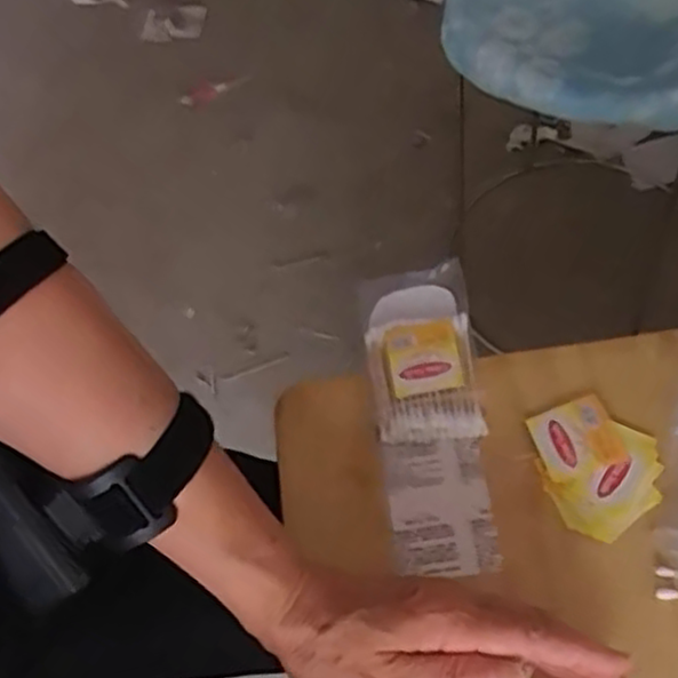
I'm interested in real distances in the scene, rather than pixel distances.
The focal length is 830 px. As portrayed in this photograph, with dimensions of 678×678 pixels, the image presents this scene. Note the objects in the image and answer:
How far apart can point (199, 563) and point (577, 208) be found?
916 millimetres

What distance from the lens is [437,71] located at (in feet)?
4.17

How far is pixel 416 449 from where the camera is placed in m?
0.45

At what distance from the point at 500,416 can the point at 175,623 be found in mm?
226

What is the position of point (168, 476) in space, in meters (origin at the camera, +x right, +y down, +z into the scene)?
(-0.071, 0.057, 0.343)

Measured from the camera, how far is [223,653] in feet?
1.59

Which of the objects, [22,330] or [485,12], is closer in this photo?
[22,330]

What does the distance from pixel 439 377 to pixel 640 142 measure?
0.78m

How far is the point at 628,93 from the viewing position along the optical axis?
0.66 m

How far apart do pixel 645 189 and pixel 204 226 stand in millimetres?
608

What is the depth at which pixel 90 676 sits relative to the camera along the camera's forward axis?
0.48 m

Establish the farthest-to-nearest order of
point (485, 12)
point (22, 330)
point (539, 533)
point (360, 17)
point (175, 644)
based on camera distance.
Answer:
point (360, 17)
point (485, 12)
point (175, 644)
point (539, 533)
point (22, 330)

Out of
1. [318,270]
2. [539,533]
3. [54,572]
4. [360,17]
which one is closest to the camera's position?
[54,572]

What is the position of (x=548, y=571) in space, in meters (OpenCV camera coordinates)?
(0.107, 0.118, 0.413)

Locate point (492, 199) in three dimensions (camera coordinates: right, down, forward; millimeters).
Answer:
(219, -199, 1190)

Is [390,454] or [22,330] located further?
[390,454]

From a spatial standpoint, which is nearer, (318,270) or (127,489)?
(127,489)

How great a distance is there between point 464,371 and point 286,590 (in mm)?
173

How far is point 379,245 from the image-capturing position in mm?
1158

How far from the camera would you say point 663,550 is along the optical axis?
15.92 inches

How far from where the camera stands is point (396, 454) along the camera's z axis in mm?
452

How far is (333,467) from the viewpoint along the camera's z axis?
0.44 meters

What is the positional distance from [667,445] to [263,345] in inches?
28.13
